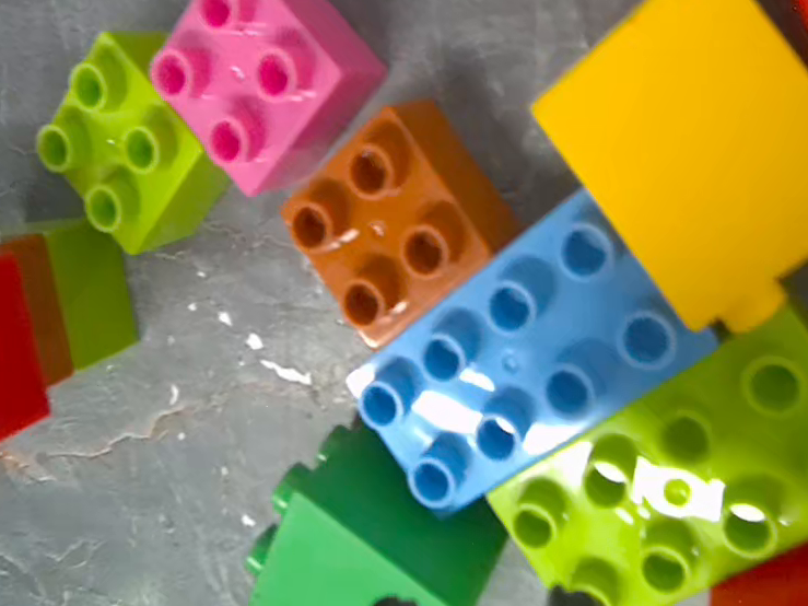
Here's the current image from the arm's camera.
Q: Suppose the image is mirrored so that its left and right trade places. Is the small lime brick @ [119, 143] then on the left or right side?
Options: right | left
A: right
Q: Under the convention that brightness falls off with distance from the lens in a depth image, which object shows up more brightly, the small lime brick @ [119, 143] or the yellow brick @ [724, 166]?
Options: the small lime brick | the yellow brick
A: the yellow brick
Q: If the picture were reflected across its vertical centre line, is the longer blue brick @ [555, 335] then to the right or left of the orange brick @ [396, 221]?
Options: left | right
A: left
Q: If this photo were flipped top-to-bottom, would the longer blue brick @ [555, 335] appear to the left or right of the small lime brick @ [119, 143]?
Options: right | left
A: right
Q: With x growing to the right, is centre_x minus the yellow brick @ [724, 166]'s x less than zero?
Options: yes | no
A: yes
